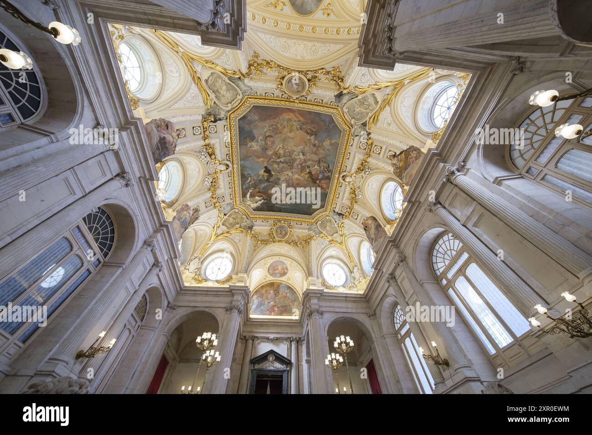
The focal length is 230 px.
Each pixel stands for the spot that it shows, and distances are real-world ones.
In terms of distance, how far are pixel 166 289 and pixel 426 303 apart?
1279cm

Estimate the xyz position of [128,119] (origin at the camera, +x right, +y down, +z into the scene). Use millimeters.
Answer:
(-6044, -3528, 8312)

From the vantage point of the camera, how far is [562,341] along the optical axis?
4.77m

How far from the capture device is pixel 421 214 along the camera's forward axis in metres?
10.3

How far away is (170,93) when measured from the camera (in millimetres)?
10086

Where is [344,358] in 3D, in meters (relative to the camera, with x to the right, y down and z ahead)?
(3.47, 10.17, 16.61)

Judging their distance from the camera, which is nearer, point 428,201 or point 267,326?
point 428,201

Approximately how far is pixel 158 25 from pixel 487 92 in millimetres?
9939

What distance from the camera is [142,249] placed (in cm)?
988

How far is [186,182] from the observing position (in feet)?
42.0

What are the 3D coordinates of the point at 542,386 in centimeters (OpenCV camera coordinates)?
(614, 421, 573)

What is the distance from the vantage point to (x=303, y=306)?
16.0 meters

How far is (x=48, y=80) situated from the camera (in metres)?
6.39

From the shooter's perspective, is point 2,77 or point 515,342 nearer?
point 2,77

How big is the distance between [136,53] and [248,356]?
17162 millimetres

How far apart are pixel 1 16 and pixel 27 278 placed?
648 centimetres

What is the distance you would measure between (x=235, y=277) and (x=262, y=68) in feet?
41.1

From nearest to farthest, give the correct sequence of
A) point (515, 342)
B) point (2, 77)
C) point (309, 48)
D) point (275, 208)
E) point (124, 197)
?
1. point (2, 77)
2. point (515, 342)
3. point (124, 197)
4. point (309, 48)
5. point (275, 208)

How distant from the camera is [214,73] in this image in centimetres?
1057

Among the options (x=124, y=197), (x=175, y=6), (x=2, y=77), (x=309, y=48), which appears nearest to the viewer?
(x=175, y=6)

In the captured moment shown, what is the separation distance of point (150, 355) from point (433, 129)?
666 inches

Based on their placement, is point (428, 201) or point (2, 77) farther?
point (428, 201)

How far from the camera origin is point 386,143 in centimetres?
1204
